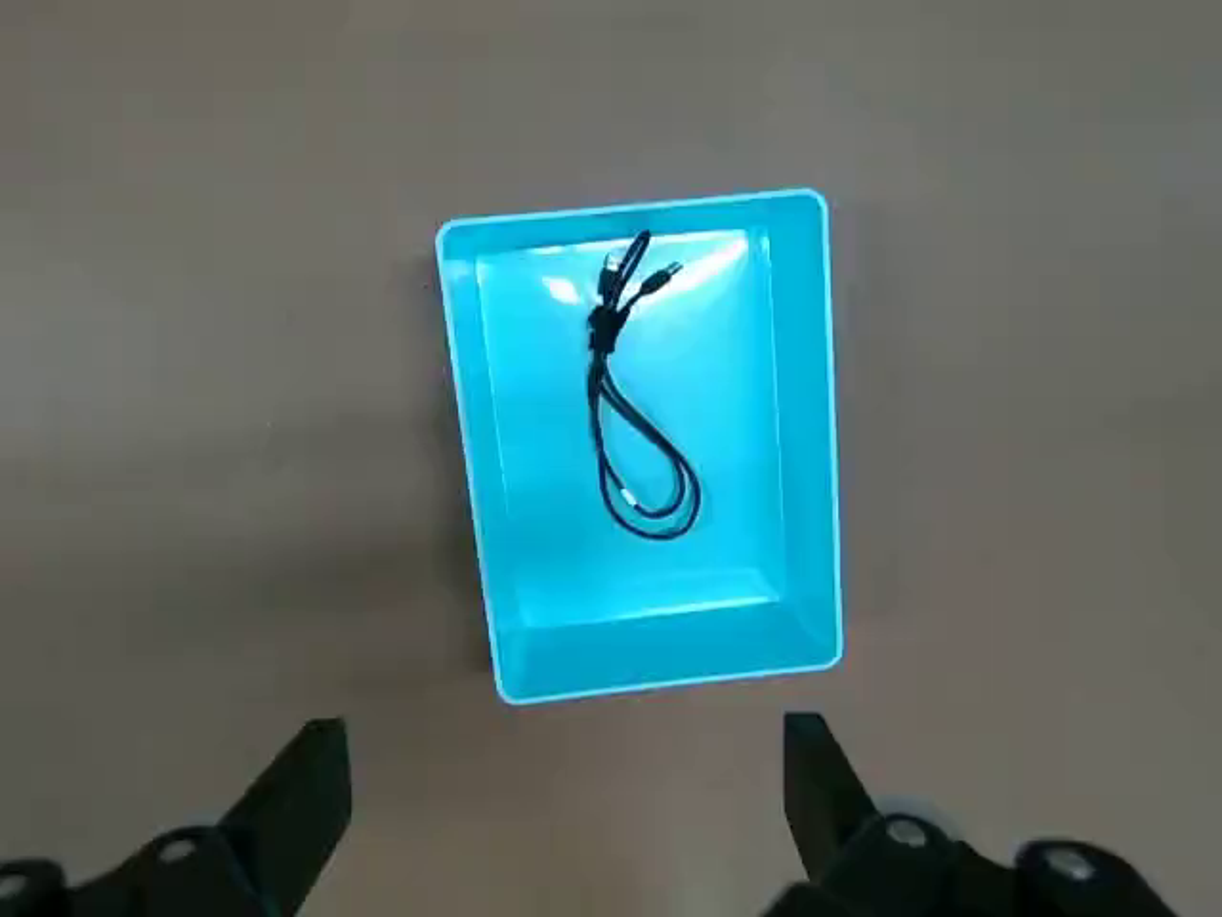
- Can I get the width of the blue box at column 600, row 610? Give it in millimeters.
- Approximately 249 millimeters.
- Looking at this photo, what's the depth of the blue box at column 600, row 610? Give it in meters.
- It's roughly 0.598 meters from the lens.
